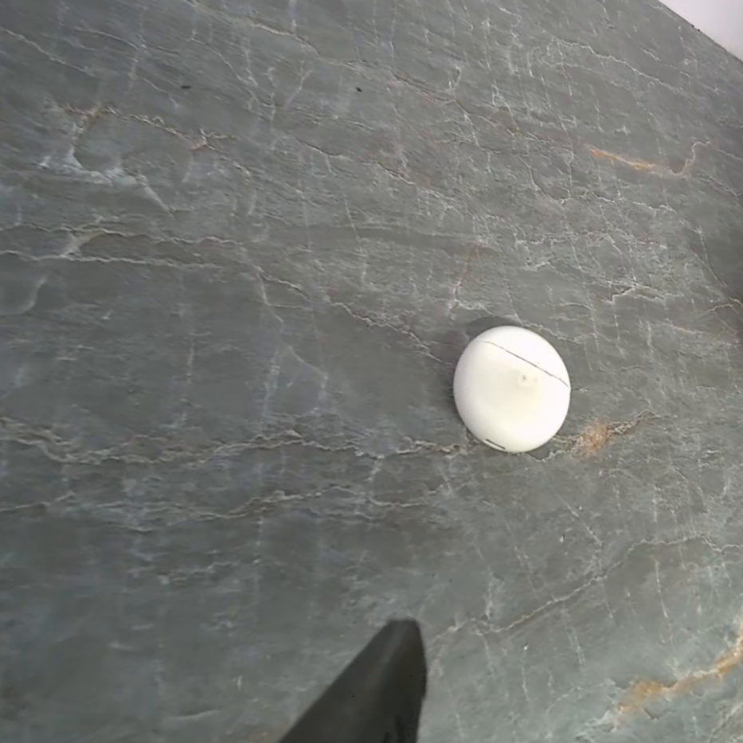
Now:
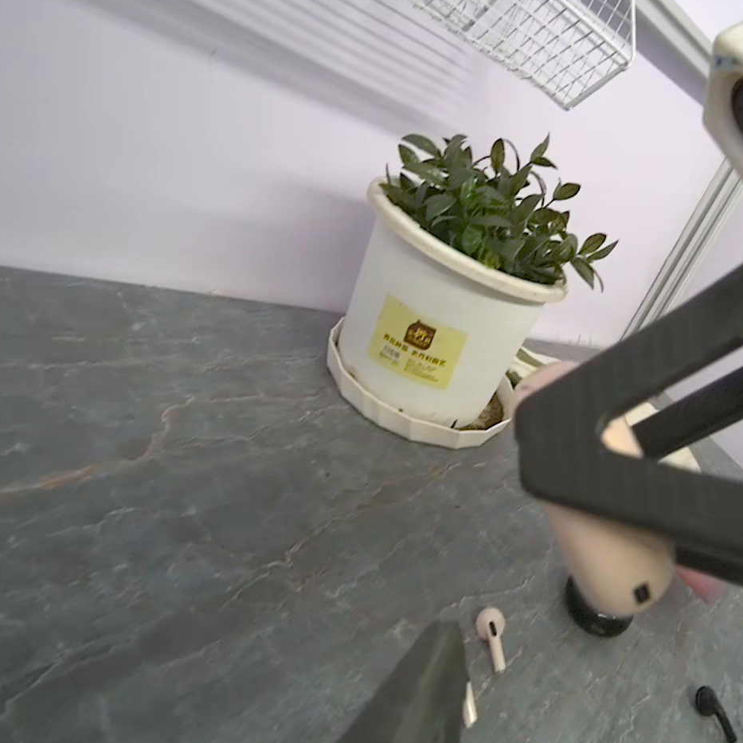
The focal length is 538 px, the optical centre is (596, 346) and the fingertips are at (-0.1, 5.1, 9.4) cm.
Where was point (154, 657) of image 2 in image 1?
[672, 318]
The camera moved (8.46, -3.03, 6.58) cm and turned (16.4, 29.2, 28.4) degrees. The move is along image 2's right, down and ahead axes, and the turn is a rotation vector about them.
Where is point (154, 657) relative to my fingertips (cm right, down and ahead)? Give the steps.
Same point in image 1: (672, 318)
Lens distortion: small
Without the rotation = (672, 318) rotated by (-16.4, -29.2, -28.4) degrees = (413, 511)
Disparity in x = 413 − 154 = 259 px
Pixels from centre = 413 − 596 = -183 px
Depth = (focal length × move right − pixels from centre × move ahead) ÷ disparity = (538 × 8.46 − (-183) × 6.58) ÷ 259 = (4551.48 − (-1204.14)) ÷ 259 = 5755.62 ÷ 259 = 22.2 cm
Right of the camera ≈ -18.4 cm
Down from the camera ≈ 12.1 cm
From the fingertips = (right, down, depth) − fingertips = (-18.4, 12.1, 22.2) − (-0.1, 5.1, 9.4) = (-18.3, 7.0, 12.8) cm
If I closed now, would that point be between the fingertips? no
